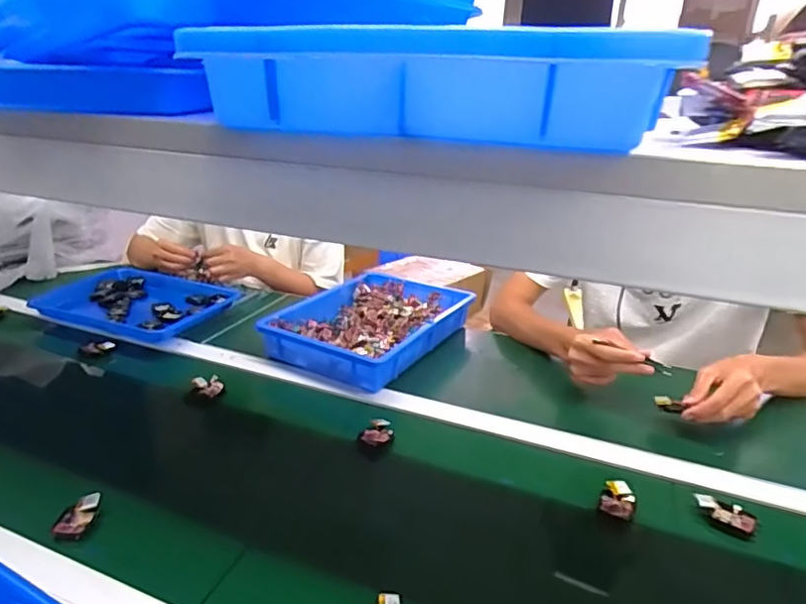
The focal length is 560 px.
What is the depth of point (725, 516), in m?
0.625
